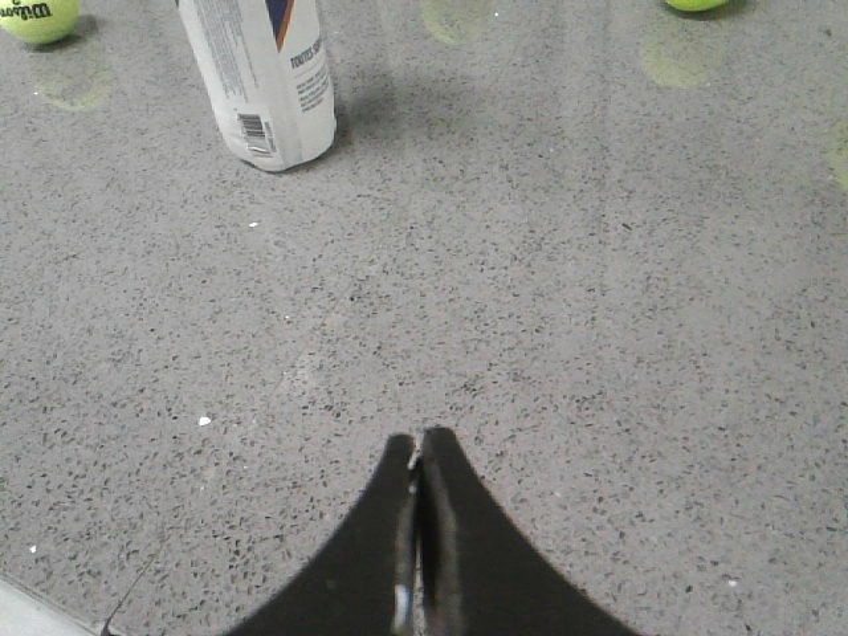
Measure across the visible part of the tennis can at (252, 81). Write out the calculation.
Physical size ≈ 7.2 cm
Edge pixels: (206, 90), (329, 68)
Size in pixels = √((329 - 206)² + (90 - 68)²) = 125 px
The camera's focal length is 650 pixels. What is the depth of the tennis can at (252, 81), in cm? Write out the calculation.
Distance = focal length · physical size / size in pixels = 650 · 7.2 / 125 = 37.4 cm
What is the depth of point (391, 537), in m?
0.080
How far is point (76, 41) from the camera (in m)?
0.567
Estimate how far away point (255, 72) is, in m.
0.358
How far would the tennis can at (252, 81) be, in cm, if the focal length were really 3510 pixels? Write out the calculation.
Distance = focal length · physical size / size in pixels = 3510 · 7.2 / 125 = 202.2 cm
